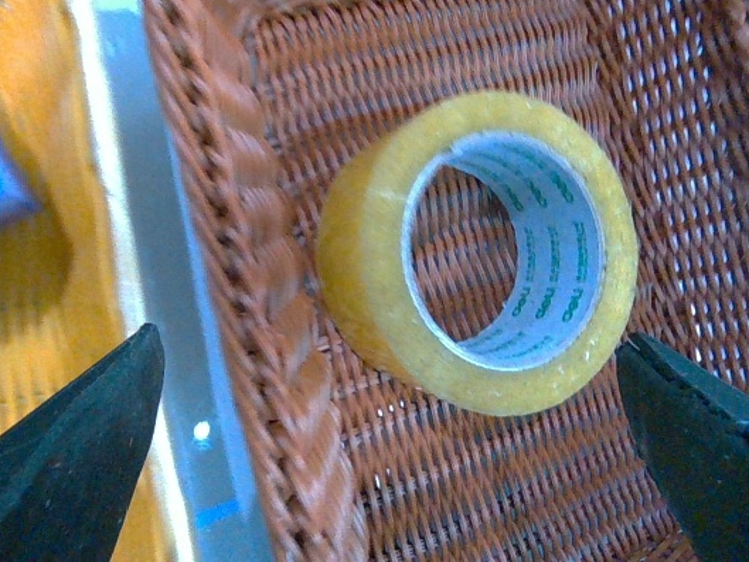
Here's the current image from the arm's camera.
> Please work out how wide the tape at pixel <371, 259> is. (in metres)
Maybe 0.115 metres.
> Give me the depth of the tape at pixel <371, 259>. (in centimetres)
Estimated at 17.8 centimetres.
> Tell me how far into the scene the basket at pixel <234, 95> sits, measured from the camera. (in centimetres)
Roughly 19.5 centimetres.
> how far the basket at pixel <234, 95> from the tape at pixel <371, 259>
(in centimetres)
It comes to 7.5 centimetres.
